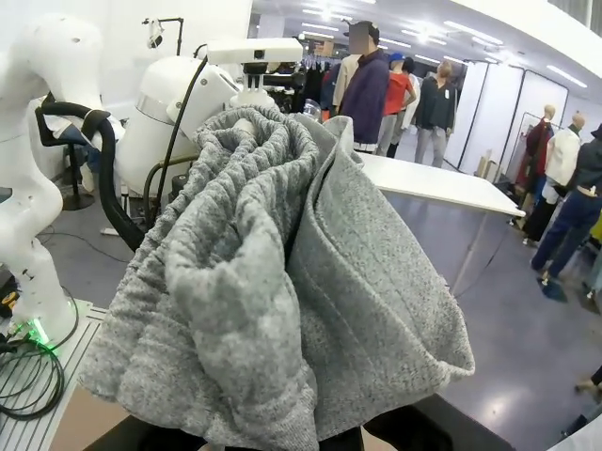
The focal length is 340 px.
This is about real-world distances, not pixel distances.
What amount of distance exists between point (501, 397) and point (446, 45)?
18.212ft

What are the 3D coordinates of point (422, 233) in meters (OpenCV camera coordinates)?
(1.172, -0.025, 3.152)

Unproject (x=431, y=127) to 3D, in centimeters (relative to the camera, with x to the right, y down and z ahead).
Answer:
(164.4, -137.7, 395.3)

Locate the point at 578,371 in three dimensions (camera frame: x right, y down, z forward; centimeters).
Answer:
(192.5, 94.0, 165.2)

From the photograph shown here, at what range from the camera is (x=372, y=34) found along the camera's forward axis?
213.7 centimetres

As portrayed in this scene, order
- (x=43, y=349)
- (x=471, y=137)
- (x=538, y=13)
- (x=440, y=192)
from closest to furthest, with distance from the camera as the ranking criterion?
(x=43, y=349) → (x=440, y=192) → (x=538, y=13) → (x=471, y=137)

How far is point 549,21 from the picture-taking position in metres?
2.691

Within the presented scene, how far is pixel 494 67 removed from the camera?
14.384ft

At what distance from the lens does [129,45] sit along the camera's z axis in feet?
7.006

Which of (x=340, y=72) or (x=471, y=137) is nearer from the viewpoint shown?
(x=340, y=72)

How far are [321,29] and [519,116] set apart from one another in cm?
341.2

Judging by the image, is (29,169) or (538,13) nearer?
(29,169)

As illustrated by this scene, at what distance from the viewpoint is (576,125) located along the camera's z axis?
2.569m

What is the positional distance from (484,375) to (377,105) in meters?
1.885

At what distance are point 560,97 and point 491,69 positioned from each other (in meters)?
1.284

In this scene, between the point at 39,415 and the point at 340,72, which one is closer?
the point at 39,415

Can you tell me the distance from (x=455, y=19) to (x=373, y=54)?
279.7 cm

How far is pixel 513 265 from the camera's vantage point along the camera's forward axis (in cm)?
282.9

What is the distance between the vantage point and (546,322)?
210.6 centimetres

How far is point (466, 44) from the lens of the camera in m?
4.683

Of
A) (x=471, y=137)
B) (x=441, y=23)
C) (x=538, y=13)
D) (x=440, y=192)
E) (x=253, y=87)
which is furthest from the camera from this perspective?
(x=471, y=137)

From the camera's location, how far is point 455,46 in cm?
481.0

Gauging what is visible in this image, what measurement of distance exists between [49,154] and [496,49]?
624.9 cm
